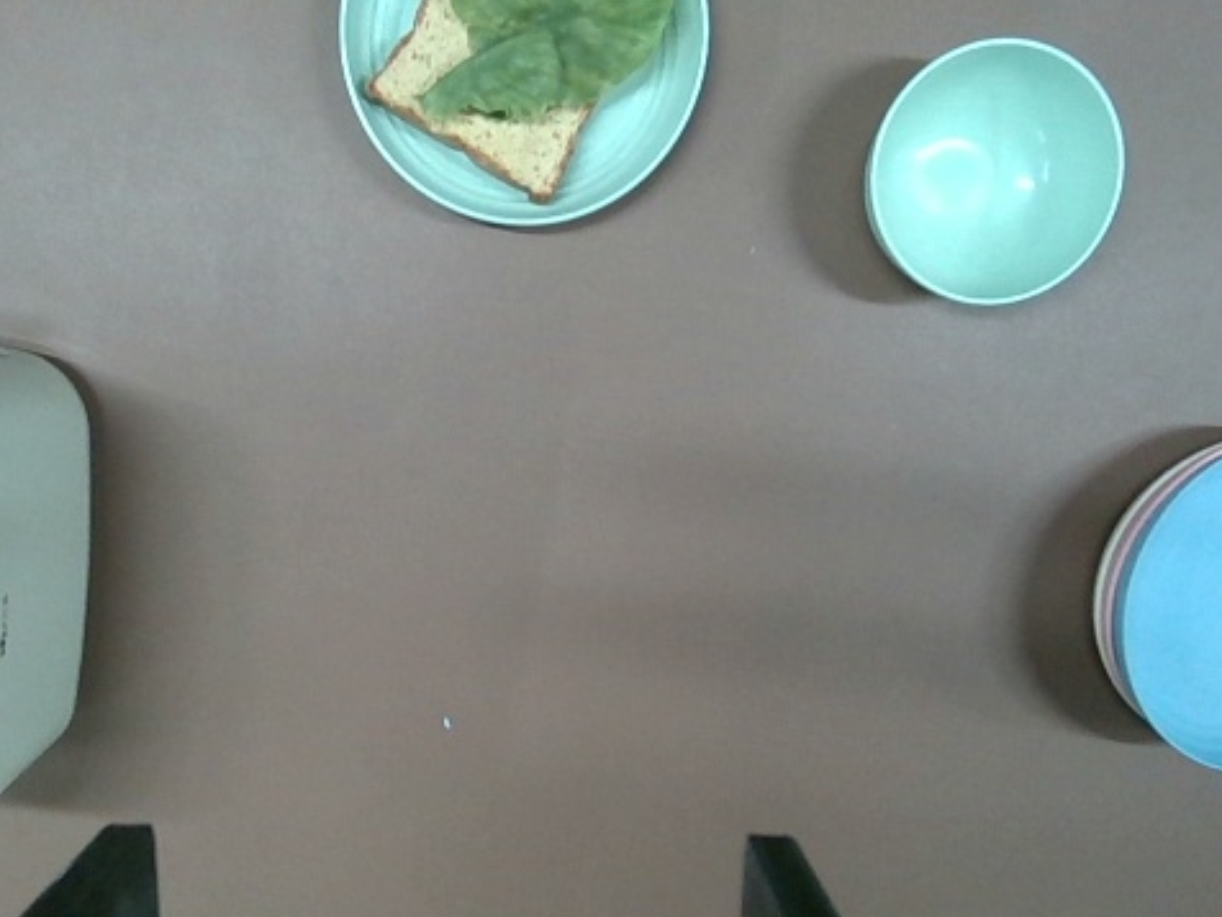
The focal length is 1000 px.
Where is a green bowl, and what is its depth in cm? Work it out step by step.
Pixel: (994, 173)
Opposite edges: (886, 115), (1108, 227)
Size in pixels = sqrt((1108 - 886)^2 + (227 - 115)^2) = 249 px
True size ≈ 13.3 cm
Depth = focal length * true size / size in pixels = 1000 * 13.3 / 249 = 53.4 cm
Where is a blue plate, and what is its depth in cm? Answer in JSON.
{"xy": [1220, 597], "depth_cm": 59.1}
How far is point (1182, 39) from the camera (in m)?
0.56
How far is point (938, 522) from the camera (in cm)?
60.4
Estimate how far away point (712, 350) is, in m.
0.58
